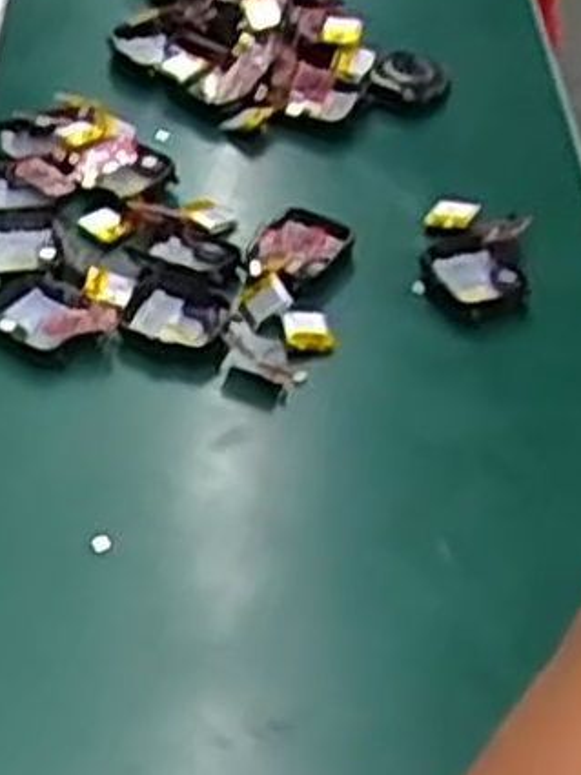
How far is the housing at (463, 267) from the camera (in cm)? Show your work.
Edge pixels: (466, 200), (466, 322)
Actual size ≈ 5.4 cm
Size in pixels = 322 − 200 = 122 px
Focal length ≈ 1310 px
Depth = focal length × actual size / size in pixels = 1310 × 5.4 / 122 = 58.0 cm
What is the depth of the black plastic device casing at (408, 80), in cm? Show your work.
Edge pixels: (366, 80), (450, 80)
Actual size ≈ 4.3 cm
Size in pixels = 450 − 366 = 84 px
Depth = focal length × actual size / size in pixels = 1310 × 4.3 / 84 = 67.1 cm
